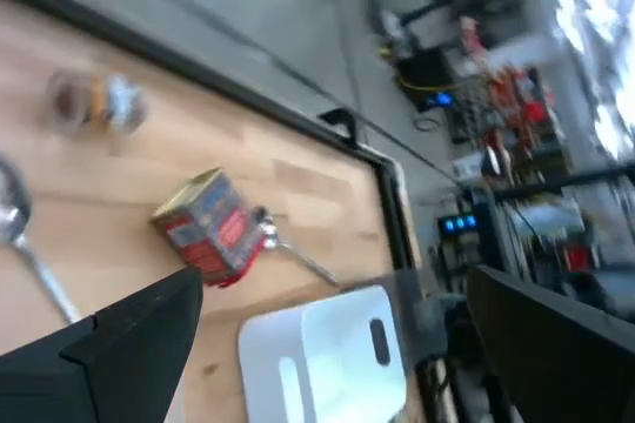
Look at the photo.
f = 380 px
| axial distance tip to the thin handle near (51,283) | 0.113 m |
| sideways offset of the thin handle near (51,283) from fingertips | left: 0.169 m |
| camera-to-spoon near (314,268) distance | 0.497 m |
